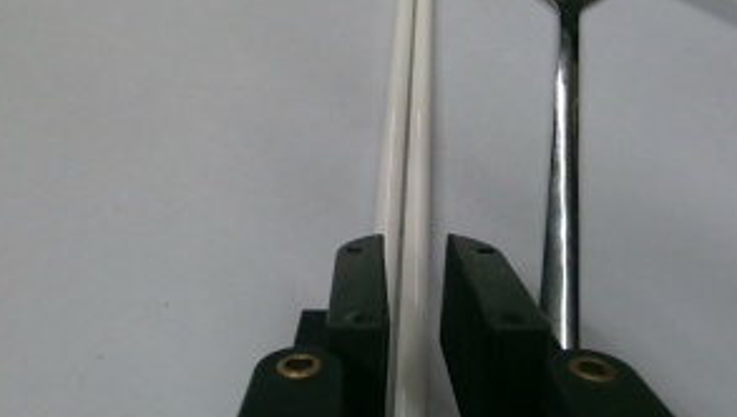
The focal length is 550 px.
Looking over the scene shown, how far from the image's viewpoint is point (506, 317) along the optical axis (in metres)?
0.072

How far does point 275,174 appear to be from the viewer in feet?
0.480

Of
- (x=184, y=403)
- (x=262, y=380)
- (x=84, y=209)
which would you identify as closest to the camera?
(x=262, y=380)

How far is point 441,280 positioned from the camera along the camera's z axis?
11.4cm

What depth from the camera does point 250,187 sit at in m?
0.145

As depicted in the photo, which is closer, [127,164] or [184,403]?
[184,403]

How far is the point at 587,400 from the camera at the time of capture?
0.060 m

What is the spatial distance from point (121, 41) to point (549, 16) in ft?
0.426

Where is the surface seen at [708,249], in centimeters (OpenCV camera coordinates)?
(7.9, 1.0, 12.8)

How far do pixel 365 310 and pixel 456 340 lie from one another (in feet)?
0.066

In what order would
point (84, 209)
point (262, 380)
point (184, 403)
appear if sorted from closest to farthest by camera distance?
point (262, 380) < point (184, 403) < point (84, 209)

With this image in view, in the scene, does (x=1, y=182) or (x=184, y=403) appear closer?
(x=184, y=403)

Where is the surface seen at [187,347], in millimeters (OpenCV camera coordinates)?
(-43, 33, 127)

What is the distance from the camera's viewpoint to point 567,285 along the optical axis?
0.413 ft

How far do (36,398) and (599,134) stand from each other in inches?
6.04

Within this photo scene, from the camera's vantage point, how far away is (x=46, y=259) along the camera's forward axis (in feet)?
0.460

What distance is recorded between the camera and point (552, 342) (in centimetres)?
7.0

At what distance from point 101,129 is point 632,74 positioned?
0.490 feet

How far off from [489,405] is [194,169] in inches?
4.21

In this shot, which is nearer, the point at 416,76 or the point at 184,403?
the point at 184,403

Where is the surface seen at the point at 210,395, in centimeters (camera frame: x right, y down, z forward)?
(-3.6, 4.3, 12.2)

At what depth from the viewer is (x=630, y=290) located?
0.125 metres

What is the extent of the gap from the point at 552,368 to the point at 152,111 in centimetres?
13.4
